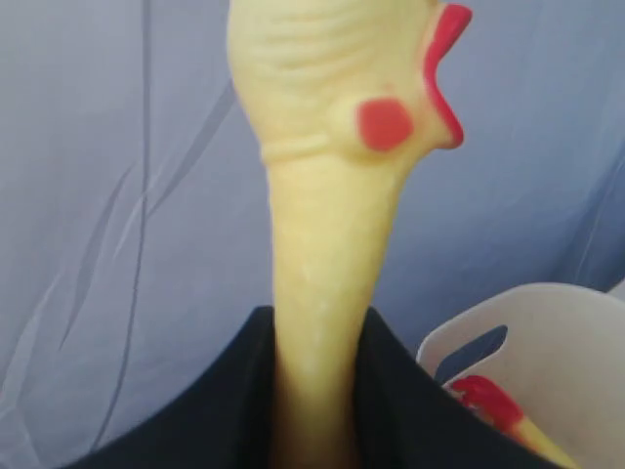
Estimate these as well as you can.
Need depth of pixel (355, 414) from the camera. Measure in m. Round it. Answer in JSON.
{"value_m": 0.07}
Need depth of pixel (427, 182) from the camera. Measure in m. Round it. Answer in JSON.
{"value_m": 0.48}
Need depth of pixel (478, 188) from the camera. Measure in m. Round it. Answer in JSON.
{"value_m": 0.54}
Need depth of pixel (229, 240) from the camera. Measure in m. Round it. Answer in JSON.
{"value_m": 0.37}
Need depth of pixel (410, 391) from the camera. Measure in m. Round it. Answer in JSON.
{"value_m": 0.08}
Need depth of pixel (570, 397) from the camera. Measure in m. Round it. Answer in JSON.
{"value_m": 0.37}
